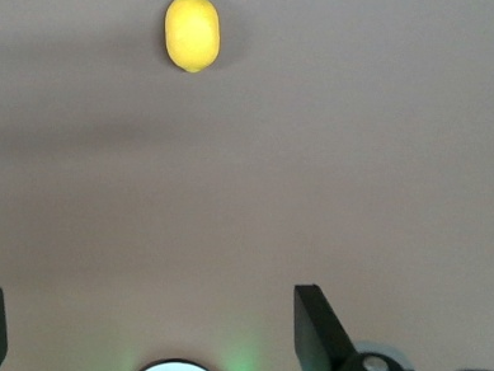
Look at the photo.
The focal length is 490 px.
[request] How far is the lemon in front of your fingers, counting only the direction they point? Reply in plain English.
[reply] Around 14.4 inches to go.
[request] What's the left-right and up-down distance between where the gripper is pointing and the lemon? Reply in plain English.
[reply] The offset is 1.0 inches right and 4.4 inches up.
